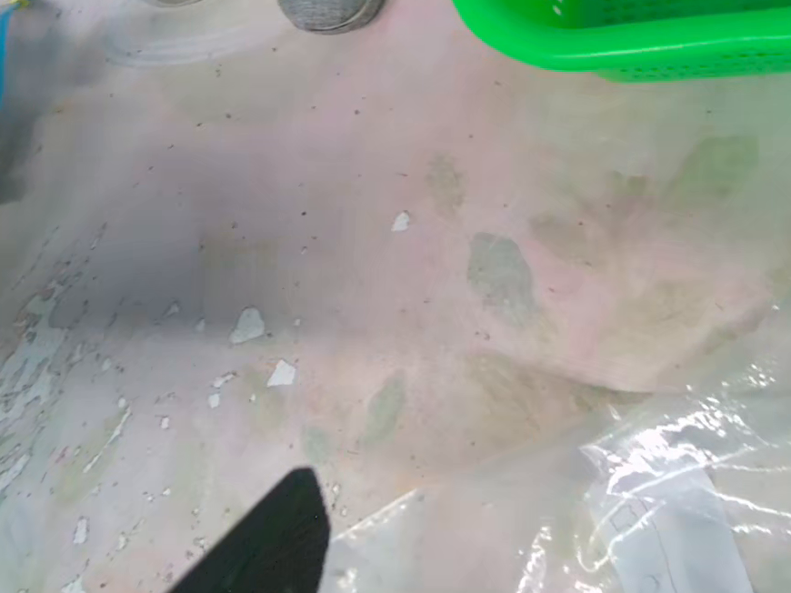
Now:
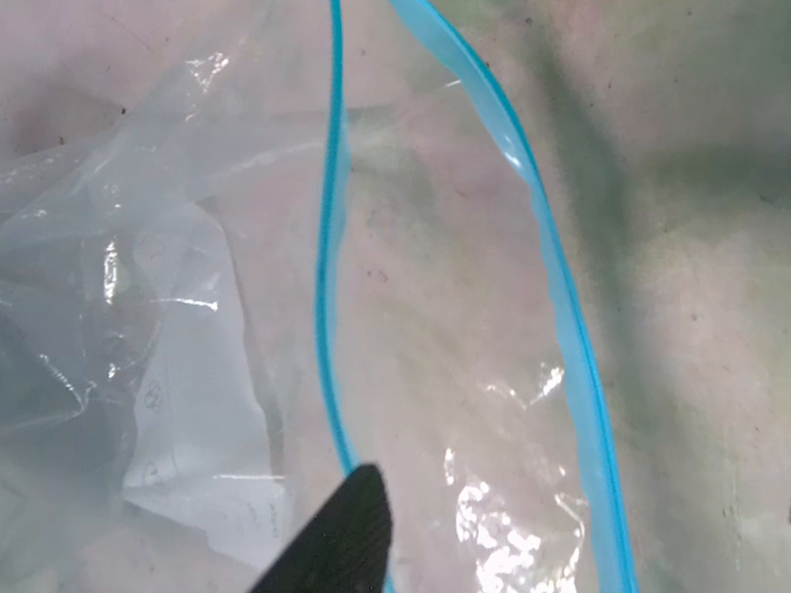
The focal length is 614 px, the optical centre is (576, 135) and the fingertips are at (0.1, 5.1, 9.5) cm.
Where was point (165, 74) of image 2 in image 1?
[351, 196]
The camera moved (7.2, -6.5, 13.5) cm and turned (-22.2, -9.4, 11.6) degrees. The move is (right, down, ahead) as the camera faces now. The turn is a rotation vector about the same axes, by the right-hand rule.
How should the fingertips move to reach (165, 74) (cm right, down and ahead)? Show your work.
Match in image 1: (351, 196)
Lens distortion: small
Without the rotation = (351, 196) rotated by (22.2, 9.4, -11.6) degrees = (448, -9)
Parallax in x = 448 - 165 = 283 px
Pixels from centre = 448 - 576 = -128 px
Depth = (focal length * move right - pixels from centre * move ahead) / parallax = (614 * 7.2 - (-128) * 13.5) / 283 = (4420.8 - (-1728)) / 283 = 6148.8 / 283 = 21.7 cm
Right of the camera ~ -14.6 cm
Down from the camera ~ -2.0 cm
Offset = (right, down, depth) - fingertips = (-14.6, -2.0, 21.7) - (0.1, 5.1, 9.5) = (-14.7, -7.1, 12.2) cm
Between the fingers? no
